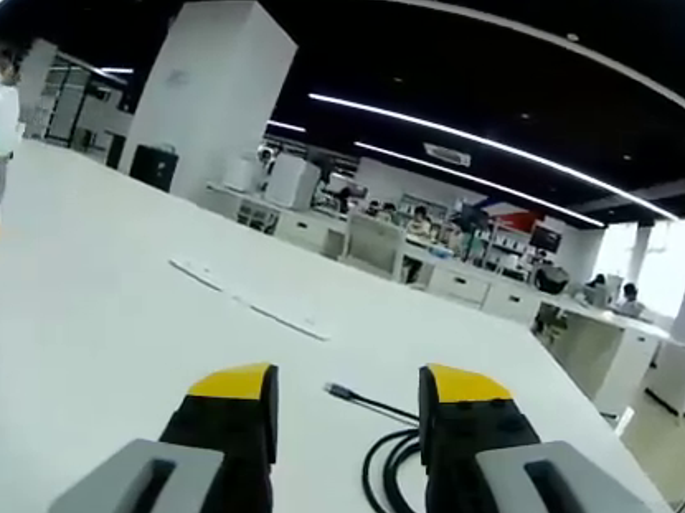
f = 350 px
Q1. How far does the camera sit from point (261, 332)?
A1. ~42.7 centimetres.

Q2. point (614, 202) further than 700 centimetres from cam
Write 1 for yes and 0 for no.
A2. 0

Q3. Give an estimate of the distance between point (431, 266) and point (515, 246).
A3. ~292.5 centimetres.

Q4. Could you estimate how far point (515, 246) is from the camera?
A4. ~458.3 centimetres.

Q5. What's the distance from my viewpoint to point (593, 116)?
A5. ~280.0 centimetres.

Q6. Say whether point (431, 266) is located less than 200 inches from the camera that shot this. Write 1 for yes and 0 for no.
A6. 1

